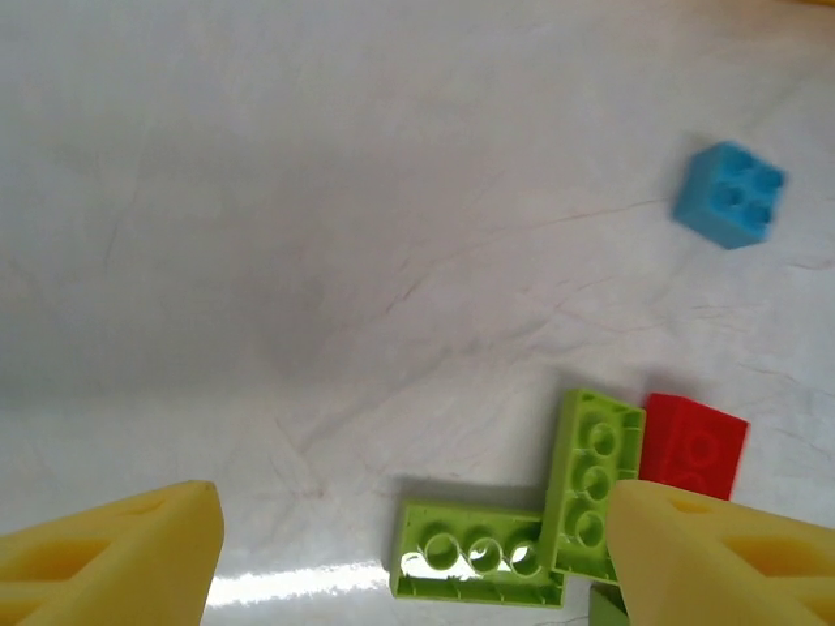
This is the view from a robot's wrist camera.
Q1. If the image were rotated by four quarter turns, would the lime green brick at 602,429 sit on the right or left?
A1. Right

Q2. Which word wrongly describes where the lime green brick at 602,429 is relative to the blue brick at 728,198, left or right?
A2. Right

